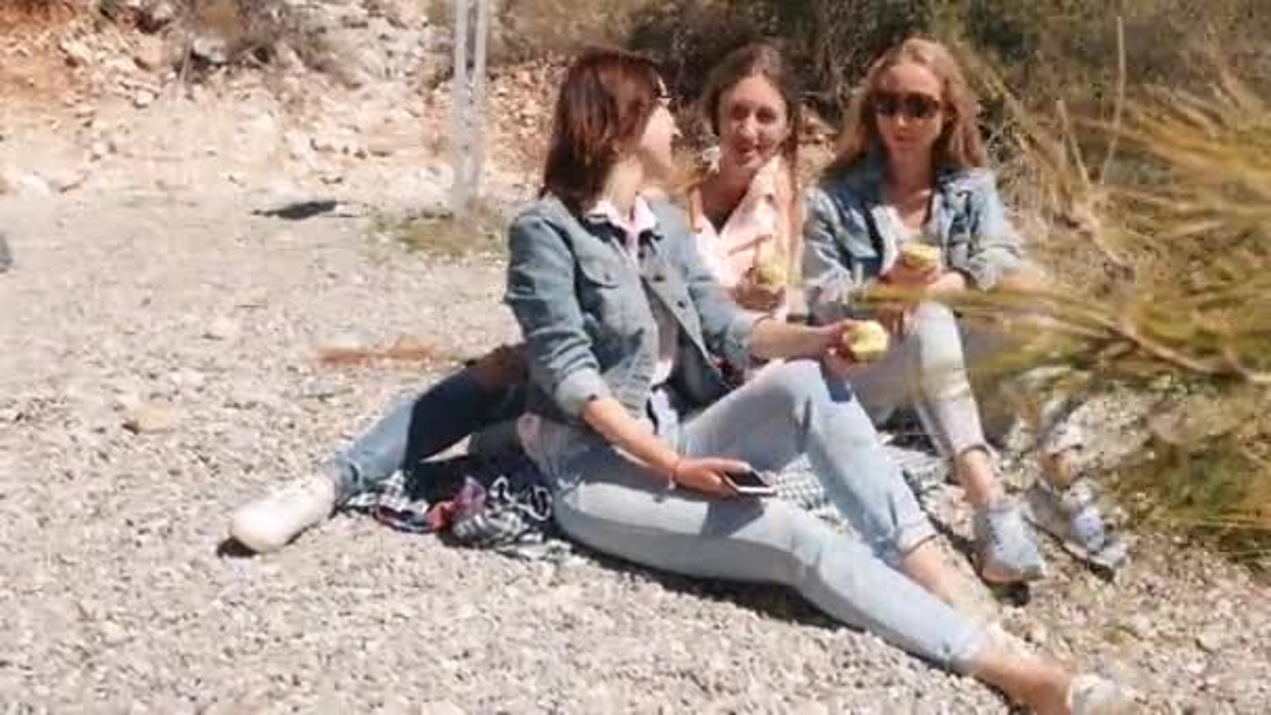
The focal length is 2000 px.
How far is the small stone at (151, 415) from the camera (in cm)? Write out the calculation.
Opposite edges: (122, 415), (181, 419)
Actual size ≈ 13.5 cm
Apparent size = √((181 - 122)² + (419 - 415)²) = 59 px
Distance = focal length · actual size / apparent size = 2000 · 13.5 / 59 = 457.6 cm
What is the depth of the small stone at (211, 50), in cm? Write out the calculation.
Opposite edges: (190, 50), (228, 50)
Actual size ≈ 21.8 cm
Apparent size = 228 - 190 = 38 px
Distance = focal length · actual size / apparent size = 2000 · 21.8 / 38 = 1147.4 cm
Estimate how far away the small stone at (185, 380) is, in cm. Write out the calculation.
Opposite edges: (168, 375), (206, 381)
Actual size ≈ 9.9 cm
Apparent size = √((206 - 168)² + (381 - 375)²) = 38 px
Distance = focal length · actual size / apparent size = 2000 · 9.9 / 38 = 521.1 cm
